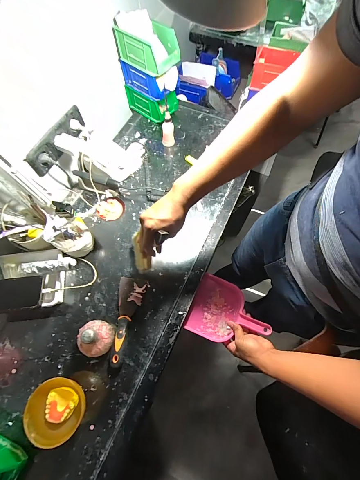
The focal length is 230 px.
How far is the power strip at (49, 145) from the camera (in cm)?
63.3
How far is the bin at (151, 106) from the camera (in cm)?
84.0
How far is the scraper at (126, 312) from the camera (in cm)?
56.2
